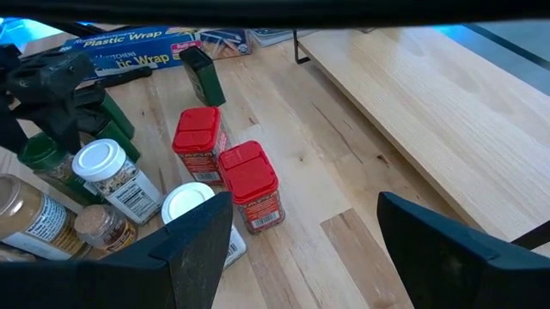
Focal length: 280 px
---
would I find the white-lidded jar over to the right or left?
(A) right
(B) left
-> B
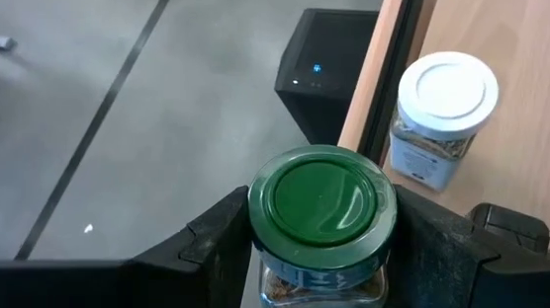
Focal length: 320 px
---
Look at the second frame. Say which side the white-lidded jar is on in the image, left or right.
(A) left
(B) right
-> B
